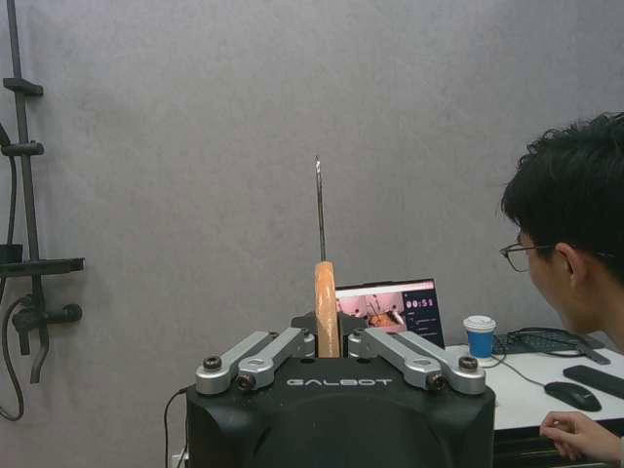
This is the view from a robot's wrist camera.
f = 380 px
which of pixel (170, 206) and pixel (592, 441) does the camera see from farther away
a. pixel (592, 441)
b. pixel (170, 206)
b.
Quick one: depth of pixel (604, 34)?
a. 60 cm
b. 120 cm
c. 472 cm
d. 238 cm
b.
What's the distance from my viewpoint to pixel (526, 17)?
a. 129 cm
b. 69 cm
a.
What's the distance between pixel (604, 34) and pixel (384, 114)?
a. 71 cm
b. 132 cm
a.
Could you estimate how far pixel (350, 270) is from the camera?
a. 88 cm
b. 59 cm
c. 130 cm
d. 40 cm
c.
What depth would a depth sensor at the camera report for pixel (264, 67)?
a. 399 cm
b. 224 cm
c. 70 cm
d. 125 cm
d.
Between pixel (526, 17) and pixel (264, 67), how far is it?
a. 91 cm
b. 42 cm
a.
